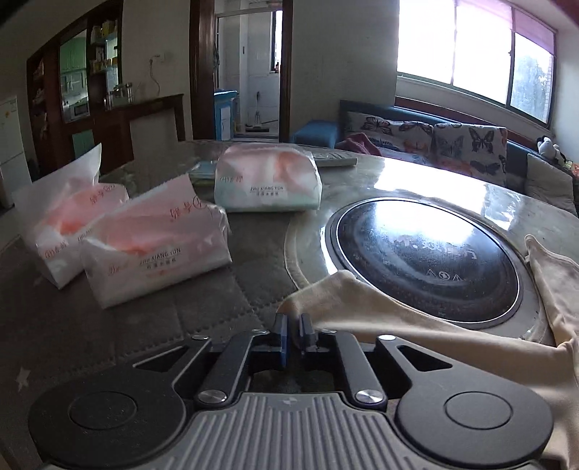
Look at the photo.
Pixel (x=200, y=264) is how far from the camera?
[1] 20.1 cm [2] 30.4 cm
[1]
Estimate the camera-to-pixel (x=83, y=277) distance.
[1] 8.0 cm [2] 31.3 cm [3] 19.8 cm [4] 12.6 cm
[3]
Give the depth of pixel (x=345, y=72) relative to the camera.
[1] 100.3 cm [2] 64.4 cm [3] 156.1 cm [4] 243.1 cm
[3]
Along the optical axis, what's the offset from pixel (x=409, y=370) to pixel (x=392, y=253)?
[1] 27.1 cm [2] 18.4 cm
[2]
